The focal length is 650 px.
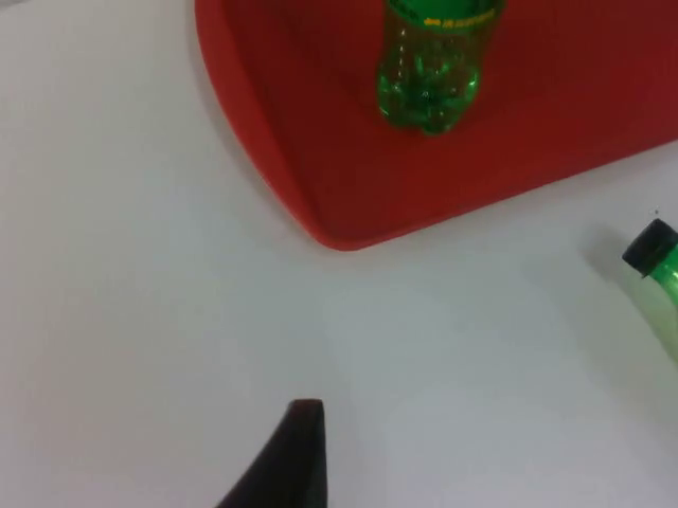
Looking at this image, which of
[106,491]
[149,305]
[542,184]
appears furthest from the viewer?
[542,184]

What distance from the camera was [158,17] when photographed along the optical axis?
1.484ft

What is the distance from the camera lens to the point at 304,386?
36.0 centimetres

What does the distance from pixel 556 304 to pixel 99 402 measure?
0.864 feet

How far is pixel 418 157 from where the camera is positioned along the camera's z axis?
0.411 metres

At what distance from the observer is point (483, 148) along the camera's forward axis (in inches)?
16.31

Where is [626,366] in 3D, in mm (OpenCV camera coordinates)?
(159, 57, 368)

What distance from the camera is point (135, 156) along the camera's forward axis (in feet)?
1.355

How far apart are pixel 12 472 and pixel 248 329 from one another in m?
0.141

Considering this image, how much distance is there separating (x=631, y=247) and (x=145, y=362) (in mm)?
275

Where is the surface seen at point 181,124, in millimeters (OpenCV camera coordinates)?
(-104, -92, 422)

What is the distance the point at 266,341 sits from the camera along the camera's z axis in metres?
0.370

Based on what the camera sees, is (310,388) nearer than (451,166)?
Yes

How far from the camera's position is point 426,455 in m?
0.348

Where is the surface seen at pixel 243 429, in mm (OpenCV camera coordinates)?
(-54, 88, 351)

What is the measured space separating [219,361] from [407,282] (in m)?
0.118

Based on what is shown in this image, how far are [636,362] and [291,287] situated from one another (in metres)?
0.200

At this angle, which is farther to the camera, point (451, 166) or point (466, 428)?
point (451, 166)

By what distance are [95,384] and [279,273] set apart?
4.63 inches

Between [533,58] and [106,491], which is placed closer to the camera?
[106,491]

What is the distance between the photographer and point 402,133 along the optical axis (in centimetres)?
41.6

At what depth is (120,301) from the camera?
14.83 inches

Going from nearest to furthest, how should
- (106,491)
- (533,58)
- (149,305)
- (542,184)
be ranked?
(106,491), (149,305), (542,184), (533,58)
